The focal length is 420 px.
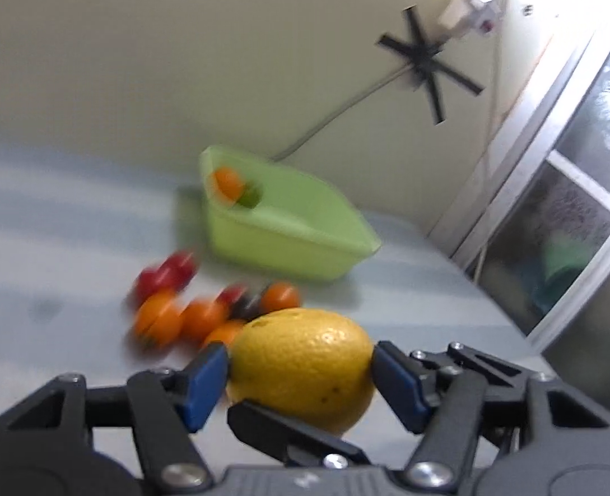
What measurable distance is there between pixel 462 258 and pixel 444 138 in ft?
0.87

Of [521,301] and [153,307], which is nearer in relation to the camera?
[153,307]

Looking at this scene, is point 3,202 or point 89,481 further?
point 3,202

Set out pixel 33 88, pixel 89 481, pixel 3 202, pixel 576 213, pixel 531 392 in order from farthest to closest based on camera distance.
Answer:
pixel 576 213
pixel 33 88
pixel 3 202
pixel 531 392
pixel 89 481

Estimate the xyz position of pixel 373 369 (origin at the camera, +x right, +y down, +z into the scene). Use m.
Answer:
(0.024, 0.042, 0.138)

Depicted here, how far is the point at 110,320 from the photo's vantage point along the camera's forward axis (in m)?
0.25

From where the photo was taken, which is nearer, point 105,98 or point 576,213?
point 105,98

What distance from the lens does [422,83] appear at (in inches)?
23.15

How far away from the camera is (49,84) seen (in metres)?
0.37

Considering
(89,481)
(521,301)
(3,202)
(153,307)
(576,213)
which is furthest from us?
(521,301)

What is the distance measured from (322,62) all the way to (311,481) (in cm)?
52.3

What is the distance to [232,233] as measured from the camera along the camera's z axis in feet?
1.19

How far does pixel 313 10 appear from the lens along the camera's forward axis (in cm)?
45.1

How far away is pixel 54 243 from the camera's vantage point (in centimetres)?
28.3

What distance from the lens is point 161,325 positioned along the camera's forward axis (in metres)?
0.24

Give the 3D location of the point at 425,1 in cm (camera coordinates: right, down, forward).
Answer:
(16.9, -34.7, 49.6)

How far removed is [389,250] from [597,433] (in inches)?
21.20

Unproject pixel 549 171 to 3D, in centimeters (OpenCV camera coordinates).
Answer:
(46.8, -14.9, 69.5)

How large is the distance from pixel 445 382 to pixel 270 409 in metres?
0.06

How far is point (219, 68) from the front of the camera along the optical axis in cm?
45.2

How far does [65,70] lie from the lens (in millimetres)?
368

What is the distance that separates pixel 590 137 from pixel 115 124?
2.540 ft

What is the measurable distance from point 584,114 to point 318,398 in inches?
30.82
